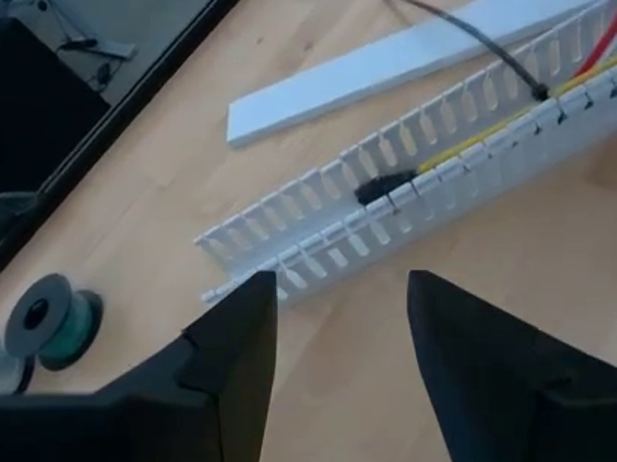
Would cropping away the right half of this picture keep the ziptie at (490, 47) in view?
No

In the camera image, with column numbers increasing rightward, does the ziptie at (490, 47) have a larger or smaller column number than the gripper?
Larger

